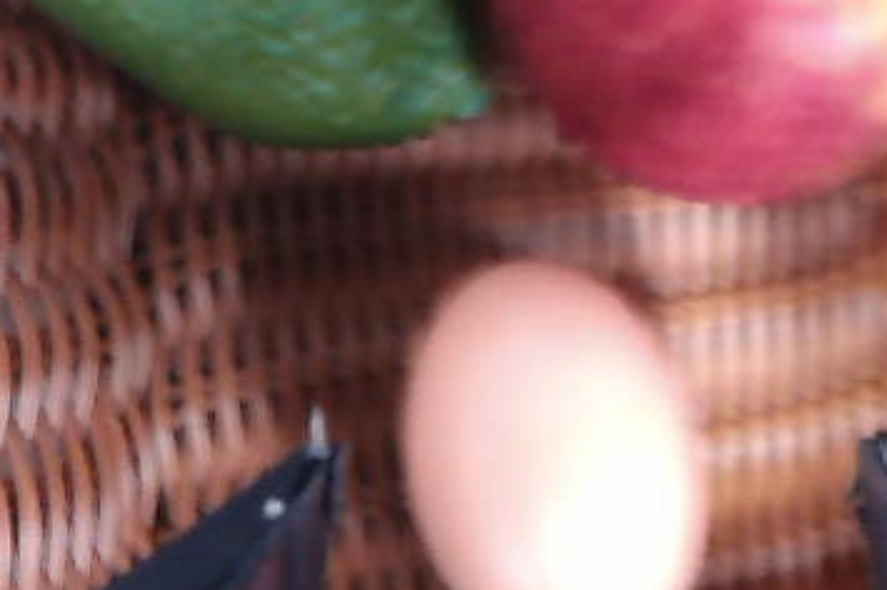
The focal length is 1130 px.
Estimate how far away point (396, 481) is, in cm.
19.2
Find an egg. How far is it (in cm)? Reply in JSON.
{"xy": [548, 423], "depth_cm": 15.7}
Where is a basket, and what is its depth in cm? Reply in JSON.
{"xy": [71, 306], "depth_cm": 17.5}
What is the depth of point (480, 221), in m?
0.19
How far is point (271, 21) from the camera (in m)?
0.15
